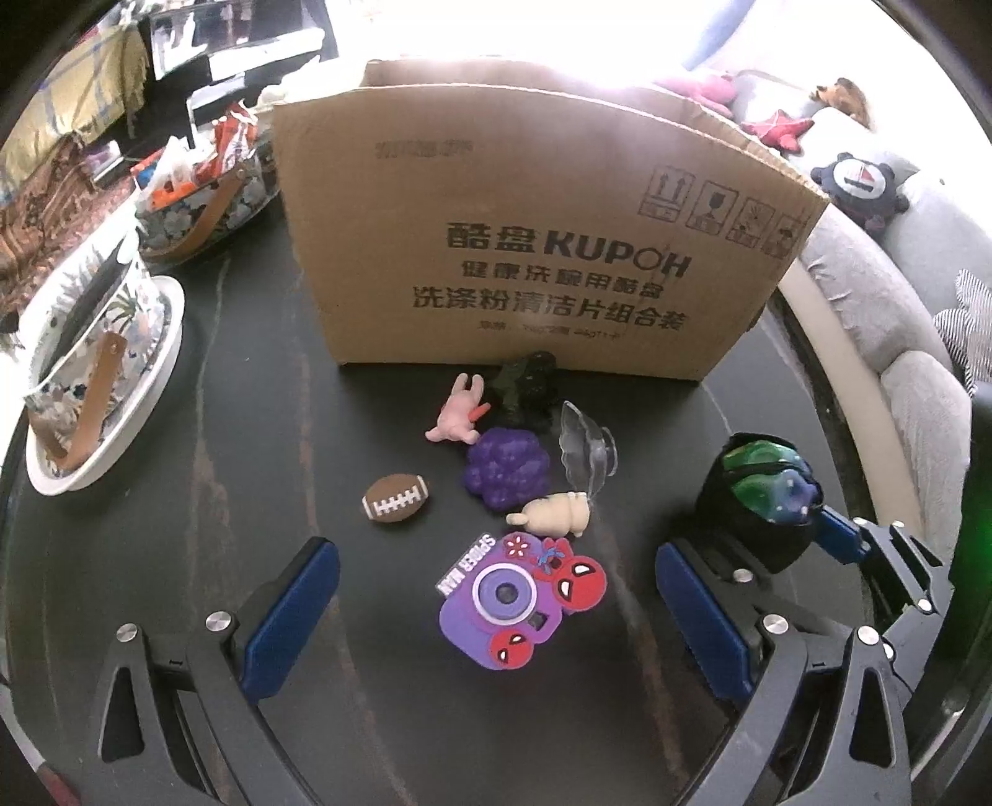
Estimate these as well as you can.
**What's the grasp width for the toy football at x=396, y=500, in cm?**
About 2 cm.

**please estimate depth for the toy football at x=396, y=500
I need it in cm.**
It's 16 cm away.

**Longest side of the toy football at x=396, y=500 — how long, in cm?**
I'd put the toy football at x=396, y=500 at 3 cm.

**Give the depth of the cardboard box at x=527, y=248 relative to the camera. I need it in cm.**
Its depth is about 14 cm.

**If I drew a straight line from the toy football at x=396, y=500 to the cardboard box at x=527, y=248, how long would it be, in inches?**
I get 5 in.

